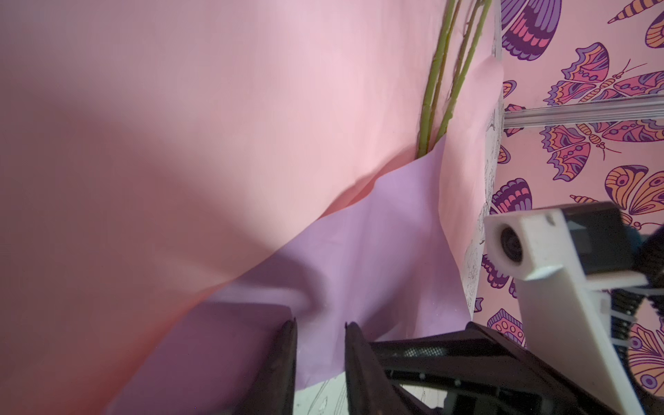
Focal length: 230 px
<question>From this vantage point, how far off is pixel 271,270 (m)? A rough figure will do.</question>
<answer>~0.09 metres</answer>
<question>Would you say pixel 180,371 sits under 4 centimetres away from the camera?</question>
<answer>no</answer>
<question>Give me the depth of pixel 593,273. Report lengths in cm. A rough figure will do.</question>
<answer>~11 centimetres</answer>
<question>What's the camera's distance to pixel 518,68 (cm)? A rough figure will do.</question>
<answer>~57 centimetres</answer>
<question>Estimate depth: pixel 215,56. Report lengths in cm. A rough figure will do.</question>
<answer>~6 centimetres</answer>
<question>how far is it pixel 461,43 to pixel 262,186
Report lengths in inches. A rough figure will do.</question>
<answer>~11 inches</answer>
